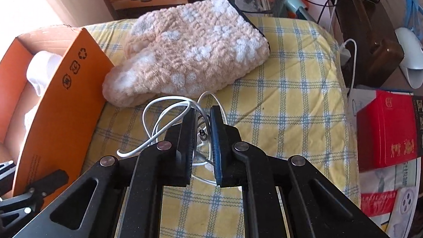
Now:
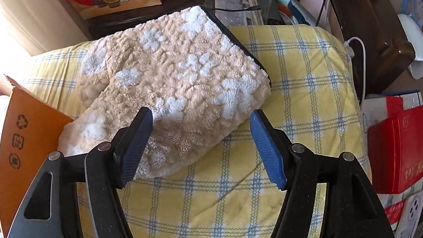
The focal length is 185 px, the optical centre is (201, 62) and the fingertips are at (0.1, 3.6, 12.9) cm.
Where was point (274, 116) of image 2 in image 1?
[272, 74]
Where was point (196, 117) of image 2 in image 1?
[218, 56]
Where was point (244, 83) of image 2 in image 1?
[251, 42]
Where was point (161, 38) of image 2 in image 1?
[196, 15]
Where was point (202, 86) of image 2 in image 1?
[223, 41]
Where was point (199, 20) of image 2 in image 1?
[223, 5]
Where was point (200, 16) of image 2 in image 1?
[224, 3]
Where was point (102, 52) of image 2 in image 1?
[151, 19]
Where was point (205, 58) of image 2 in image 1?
[226, 28]
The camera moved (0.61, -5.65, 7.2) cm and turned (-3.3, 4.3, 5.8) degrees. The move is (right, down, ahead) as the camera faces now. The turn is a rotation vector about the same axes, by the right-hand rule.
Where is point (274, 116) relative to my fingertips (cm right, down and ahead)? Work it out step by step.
Same point in image 1: (272, 74)
Lens distortion: too large to triangulate
Depth: about 15.4 cm
Right of the camera: about 6.7 cm
Down from the camera: about 5.0 cm
From the fingertips = (right, down, depth) - fingertips = (6.7, 5.0, 15.4) - (0.1, 3.6, 12.9) = (6.6, 1.4, 2.5) cm
Between the fingers? no
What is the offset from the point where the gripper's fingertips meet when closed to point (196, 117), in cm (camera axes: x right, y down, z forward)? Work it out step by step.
Same point in image 1: (218, 56)
Lens distortion: small
Without the rotation = (218, 56) rotated by (3.3, -4.3, -5.8) degrees = (203, 44)
Shift in y = 44 - 117 = -73 px
Pixels from centre = 44 - 62 = -18 px
Depth = (focal length * move down - pixels from centre * move ahead) / shift = (185 * (-5.65) - (-18) * 7.2) / (-73) = (-1045.25 - (-129.6)) / (-73) = -915.65 / (-73) = 12.5 cm
Right of the camera: about -0.4 cm
Down from the camera: about 3.9 cm
From the fingertips = (right, down, depth) - fingertips = (-0.4, 3.9, 12.5) - (0.1, 3.6, 12.9) = (-0.5, 0.3, -0.4) cm
Between the fingers? yes
